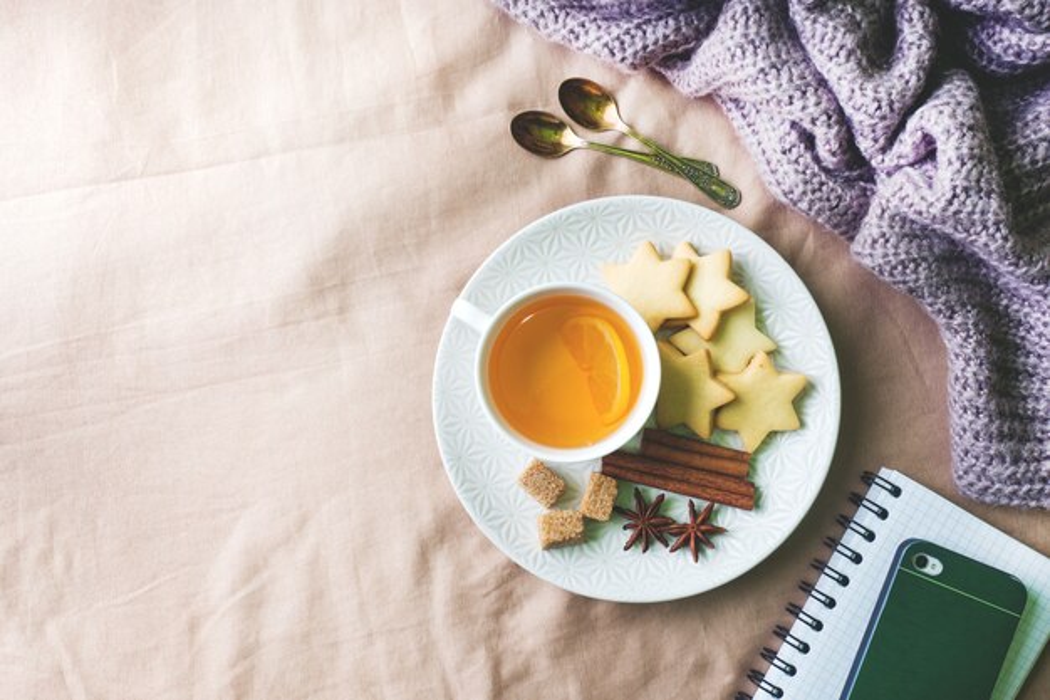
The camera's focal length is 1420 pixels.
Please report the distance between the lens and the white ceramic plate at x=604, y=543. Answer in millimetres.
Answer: Close to 703 mm.
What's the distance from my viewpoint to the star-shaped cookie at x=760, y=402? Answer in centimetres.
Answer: Approximately 69.6 cm.
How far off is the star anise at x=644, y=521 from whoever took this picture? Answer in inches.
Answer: Approximately 27.6 in.
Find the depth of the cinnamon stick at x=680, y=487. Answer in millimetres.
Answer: It's roughly 706 mm from the lens.
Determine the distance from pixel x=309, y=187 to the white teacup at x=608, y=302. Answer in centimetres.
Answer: About 17.3 cm apart.
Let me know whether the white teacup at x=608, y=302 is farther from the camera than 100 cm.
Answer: No
